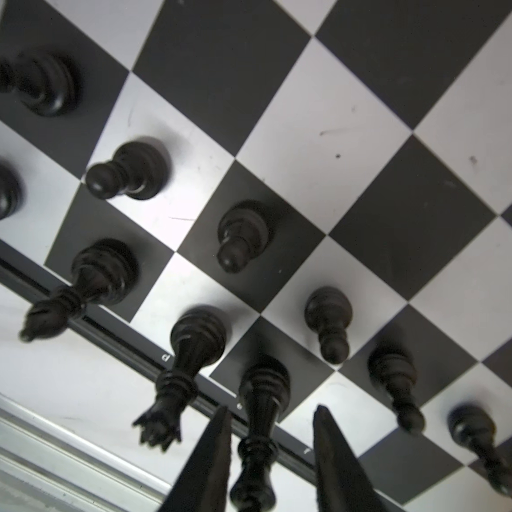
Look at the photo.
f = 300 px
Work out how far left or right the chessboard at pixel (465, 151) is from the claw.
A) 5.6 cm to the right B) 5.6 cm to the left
A)
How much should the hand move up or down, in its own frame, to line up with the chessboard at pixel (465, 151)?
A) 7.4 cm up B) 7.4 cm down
A)
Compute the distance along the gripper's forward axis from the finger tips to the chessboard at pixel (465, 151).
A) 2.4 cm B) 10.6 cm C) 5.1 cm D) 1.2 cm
A)
